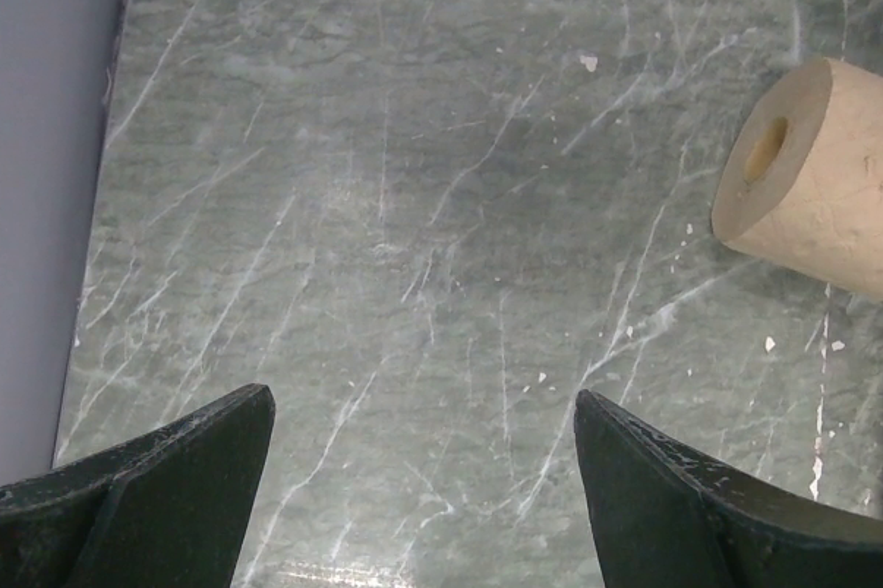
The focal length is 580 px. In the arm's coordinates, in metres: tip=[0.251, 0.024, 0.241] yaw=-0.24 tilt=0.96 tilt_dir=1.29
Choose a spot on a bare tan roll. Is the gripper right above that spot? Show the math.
Bare tan roll: pixel (816, 195)
Where the gripper would land: (434, 391)
Offset right in the image ≈ 0.201 m
Offset up in the image ≈ 0.106 m
Image right, in the arm's axes = (cos(yaw), sin(yaw)) = (cos(-0.24), sin(-0.24)) = (0.971, -0.238)
Image up, in the arm's axes = (-sin(yaw), cos(yaw)) = (0.238, 0.971)
Move = offset right * image right + offset up * image up = 0.201 * (0.971, -0.238) + 0.106 * (0.238, 0.971) = (0.220, 0.055) m
Target = tip + move = (0.251, 0.024) + (0.220, 0.055) = (0.471, 0.079) m
Distance to move = sqrt(0.220^2 + 0.055^2) = 0.227 m
Lined up (within 0.02 m)? 0.227 >= 0.02, so no
